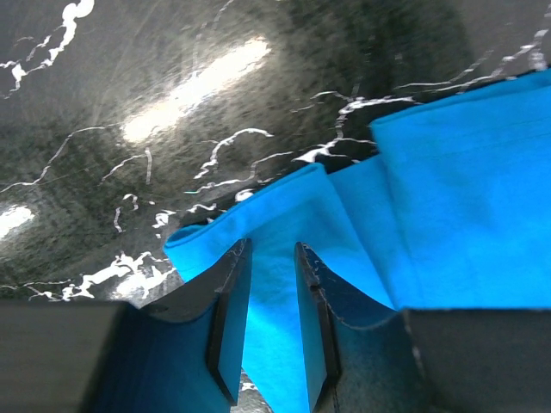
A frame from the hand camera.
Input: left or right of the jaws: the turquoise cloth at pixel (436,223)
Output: Right.
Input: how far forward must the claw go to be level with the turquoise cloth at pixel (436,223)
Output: Approximately 0.007 m.
